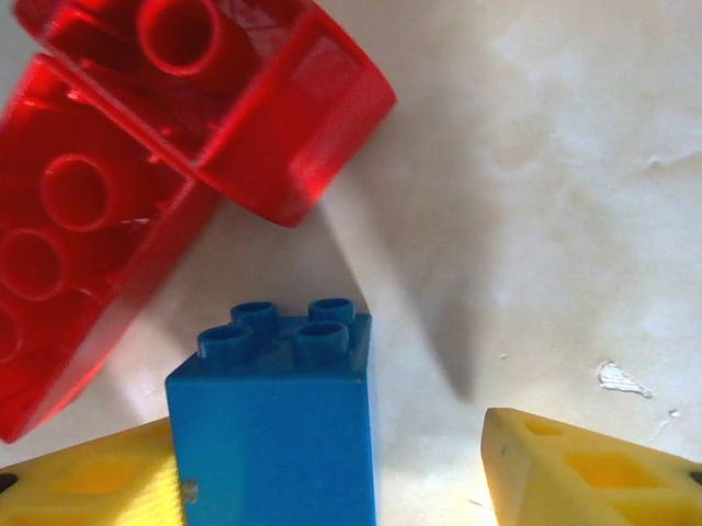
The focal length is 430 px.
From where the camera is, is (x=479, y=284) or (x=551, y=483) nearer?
(x=551, y=483)

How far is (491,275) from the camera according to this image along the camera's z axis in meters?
0.09

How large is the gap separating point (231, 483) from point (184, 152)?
2.07 inches

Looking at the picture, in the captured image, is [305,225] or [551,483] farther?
[305,225]

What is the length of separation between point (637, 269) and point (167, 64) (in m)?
0.10

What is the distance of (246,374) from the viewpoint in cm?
6.4

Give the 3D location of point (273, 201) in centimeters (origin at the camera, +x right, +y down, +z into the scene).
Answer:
(-1.3, -1.2, 7.5)

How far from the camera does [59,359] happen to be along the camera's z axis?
0.08 metres

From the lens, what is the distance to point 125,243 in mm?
77

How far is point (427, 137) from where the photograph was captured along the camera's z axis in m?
0.09

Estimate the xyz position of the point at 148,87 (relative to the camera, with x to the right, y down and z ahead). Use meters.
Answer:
(-0.034, -0.030, 0.071)

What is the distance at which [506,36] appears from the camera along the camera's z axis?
82 mm

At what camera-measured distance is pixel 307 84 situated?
6.7cm

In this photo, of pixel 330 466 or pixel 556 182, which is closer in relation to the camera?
pixel 330 466

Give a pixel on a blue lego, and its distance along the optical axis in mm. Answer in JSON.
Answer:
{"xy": [274, 438], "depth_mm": 64}

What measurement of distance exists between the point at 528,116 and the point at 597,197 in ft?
0.07

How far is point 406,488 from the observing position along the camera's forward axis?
102 mm

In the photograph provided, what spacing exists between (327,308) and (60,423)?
7.7cm
